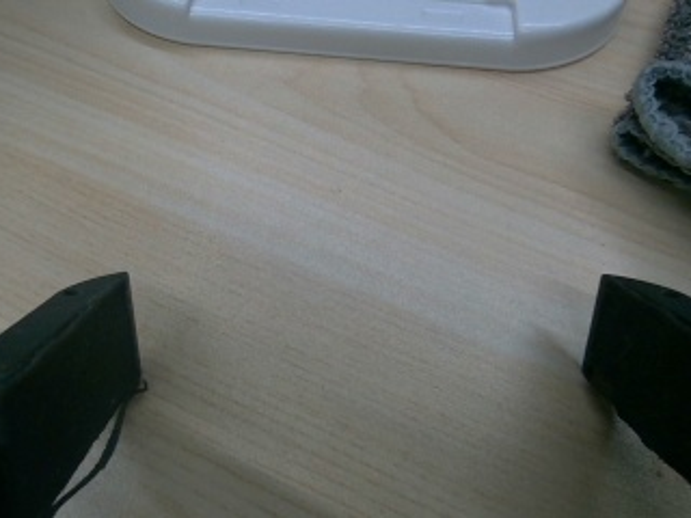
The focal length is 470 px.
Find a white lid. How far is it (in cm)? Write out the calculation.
Position in the image: (508, 35)
Edges: (158, 34), (610, 34)
Size in pixels = 610 − 158 = 452 px
True size ≈ 13.4 cm
Distance = focal length × true size ÷ size in pixels = 470 × 13.4 ÷ 452 = 13.9 cm
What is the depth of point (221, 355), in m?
0.10
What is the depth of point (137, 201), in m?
0.12
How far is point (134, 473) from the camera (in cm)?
8.9
